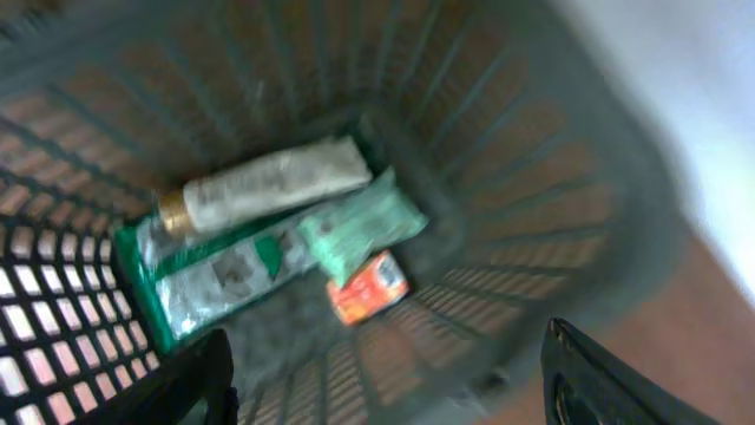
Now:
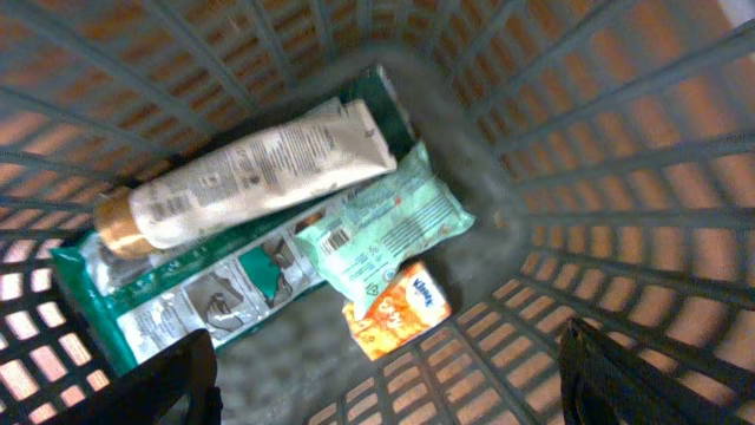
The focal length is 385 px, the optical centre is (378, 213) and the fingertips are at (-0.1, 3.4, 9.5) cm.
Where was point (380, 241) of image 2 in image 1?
[357, 231]
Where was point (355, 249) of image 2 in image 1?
[339, 235]
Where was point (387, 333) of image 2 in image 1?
[360, 302]
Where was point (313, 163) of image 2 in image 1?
[313, 173]
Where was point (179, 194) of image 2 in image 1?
[219, 186]
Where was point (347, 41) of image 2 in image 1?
[339, 100]
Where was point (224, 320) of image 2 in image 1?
[238, 287]
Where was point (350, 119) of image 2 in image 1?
[341, 146]
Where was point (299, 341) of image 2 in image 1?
[291, 312]
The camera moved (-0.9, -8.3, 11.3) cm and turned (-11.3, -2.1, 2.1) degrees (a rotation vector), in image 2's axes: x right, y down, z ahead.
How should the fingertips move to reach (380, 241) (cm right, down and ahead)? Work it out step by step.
Match in image 1: (357, 231)
Lens distortion: small
With the camera's turn undone = (357, 231) rotated by (11.3, 2.1, -2.1) degrees = (370, 155)
Parallax in y = 155 - 241 = -86 px
Pixels from centre = 155 - 213 = -58 px
Depth = (focal length · move down - pixels from centre · move ahead) / parallax = (385 · (-8.3) - (-58) · 11.3) / (-86) = (-3195.5 - (-655.4)) / (-86) = -2540.1 / (-86) = 29.5 cm
Right of the camera = (x - centre x) · depth / focal length = (380 - 378) · 29.5 / 385 = 0.2 cm
Down from the camera = (y - centre y) · depth / focal length = (241 - 213) · 29.5 / 385 = 2.1 cm
From the fingertips = (right, down, depth) - fingertips = (0.2, 2.1, 29.5) - (-0.1, 3.4, 9.5) = (0.3, -1.3, 20.0) cm
Between the fingers? no
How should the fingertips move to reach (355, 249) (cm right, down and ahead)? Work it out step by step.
Match in image 1: (339, 235)
Lens distortion: small
With the camera's turn undone = (339, 235) rotated by (11.3, 2.1, -2.1) degrees = (352, 160)
Parallax in y = 160 - 249 = -89 px
Pixels from centre = 160 - 213 = -53 px
Depth = (focal length · move down - pixels from centre · move ahead) / parallax = (385 · (-8.3) - (-53) · 11.3) / (-89) = (-3195.5 - (-598.9)) / (-89) = -2596.6 / (-89) = 29.2 cm
Right of the camera = (x - centre x) · depth / focal length = (355 - 378) · 29.2 / 385 = -1.7 cm
Down from the camera = (y - centre y) · depth / focal length = (249 - 213) · 29.2 / 385 = 2.7 cm
From the fingertips = (right, down, depth) - fingertips = (-1.7, 2.7, 29.2) - (-0.1, 3.4, 9.5) = (-1.6, -0.7, 19.7) cm
Between the fingers? no
